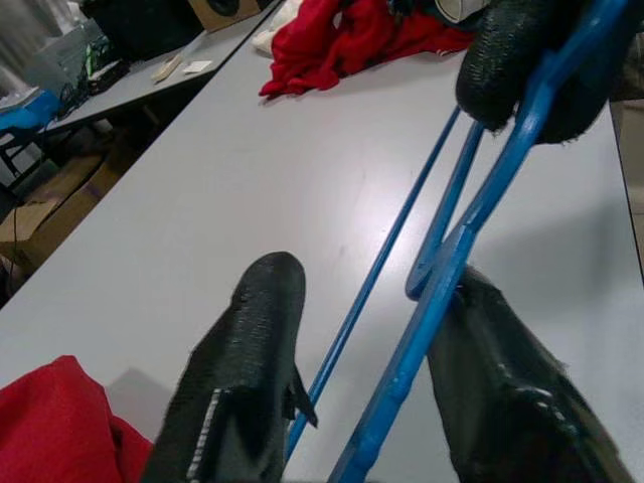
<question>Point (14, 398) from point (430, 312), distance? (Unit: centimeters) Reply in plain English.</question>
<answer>Point (14, 398) and point (430, 312) sit about 30 cm from each other.</answer>
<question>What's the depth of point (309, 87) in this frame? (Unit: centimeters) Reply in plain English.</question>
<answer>The estimated depth of point (309, 87) from the camera is 60 cm.</answer>
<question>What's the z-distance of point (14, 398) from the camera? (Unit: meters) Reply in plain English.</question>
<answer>Looking through the camera, point (14, 398) is about 0.26 m away.</answer>
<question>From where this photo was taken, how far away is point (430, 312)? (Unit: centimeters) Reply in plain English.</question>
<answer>The estimated depth of point (430, 312) from the camera is 7 cm.</answer>
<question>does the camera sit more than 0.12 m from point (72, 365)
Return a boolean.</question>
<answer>true</answer>
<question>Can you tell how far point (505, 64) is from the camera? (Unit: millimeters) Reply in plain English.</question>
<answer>Point (505, 64) lies at roughly 86 mm from the camera.</answer>
